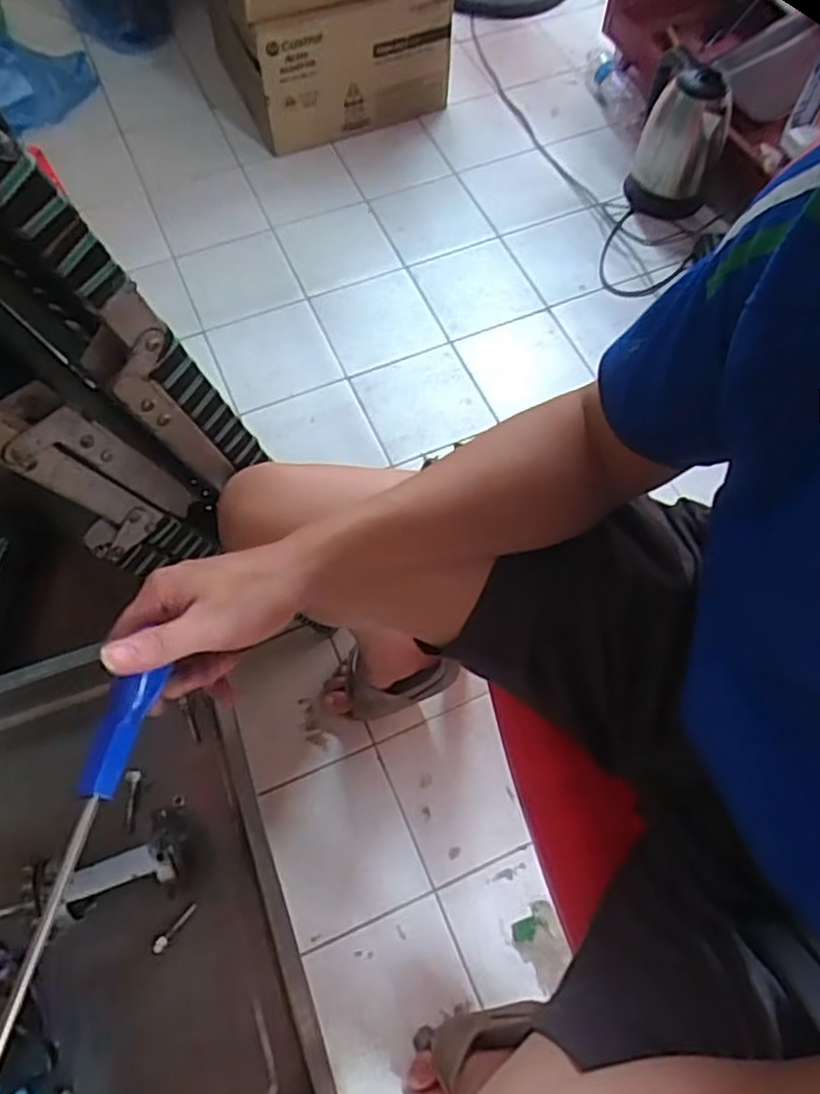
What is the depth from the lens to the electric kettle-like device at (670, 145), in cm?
129.4
